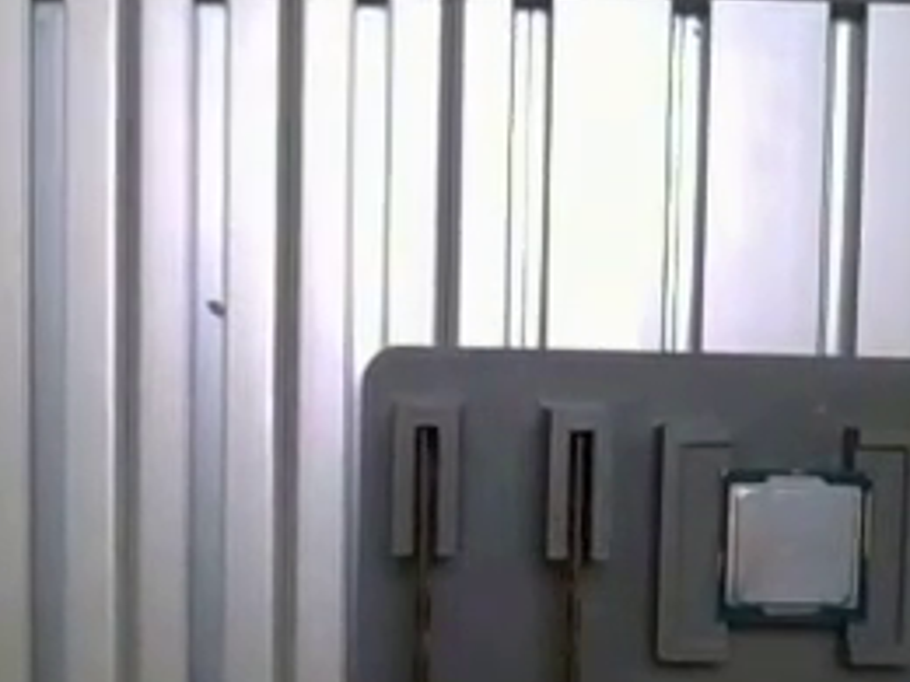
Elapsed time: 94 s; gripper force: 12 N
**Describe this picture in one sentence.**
A grey fixture with slotted blocks holds a silver computer chip, and it sits on a pale metal surface with long parallel grooves.

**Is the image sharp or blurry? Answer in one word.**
Blurry

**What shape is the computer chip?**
Roughly square

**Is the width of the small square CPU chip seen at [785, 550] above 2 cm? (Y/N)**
Y

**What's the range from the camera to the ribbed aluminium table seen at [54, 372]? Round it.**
Looks like 34 cm.

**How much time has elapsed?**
94 s

